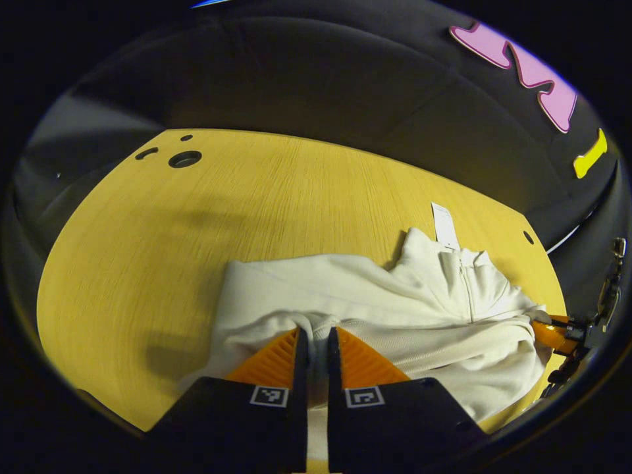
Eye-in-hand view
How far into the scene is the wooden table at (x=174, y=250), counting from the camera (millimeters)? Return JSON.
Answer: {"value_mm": 179}
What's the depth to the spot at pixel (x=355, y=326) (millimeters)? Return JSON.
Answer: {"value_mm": 151}
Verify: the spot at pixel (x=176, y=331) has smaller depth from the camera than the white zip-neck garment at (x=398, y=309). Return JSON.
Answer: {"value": true}
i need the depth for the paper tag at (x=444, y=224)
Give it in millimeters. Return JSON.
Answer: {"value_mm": 290}
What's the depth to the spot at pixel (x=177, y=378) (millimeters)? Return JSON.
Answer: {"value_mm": 104}
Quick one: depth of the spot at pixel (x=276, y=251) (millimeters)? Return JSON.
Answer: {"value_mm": 204}
